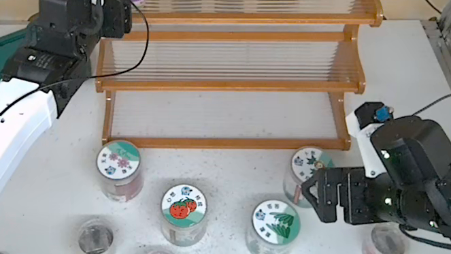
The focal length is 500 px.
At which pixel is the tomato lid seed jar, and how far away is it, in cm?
(183, 207), 84.1 cm
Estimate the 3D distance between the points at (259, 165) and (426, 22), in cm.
61.9
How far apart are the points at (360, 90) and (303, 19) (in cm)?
18.7
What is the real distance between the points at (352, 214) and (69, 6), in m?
0.419
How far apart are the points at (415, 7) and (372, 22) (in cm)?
46.1
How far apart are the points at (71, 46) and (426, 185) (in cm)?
42.0
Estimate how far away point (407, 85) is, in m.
1.104
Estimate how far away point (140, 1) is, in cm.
83.8
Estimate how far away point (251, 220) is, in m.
0.829
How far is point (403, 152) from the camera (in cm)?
50.8
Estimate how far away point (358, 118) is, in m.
0.644
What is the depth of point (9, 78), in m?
0.562
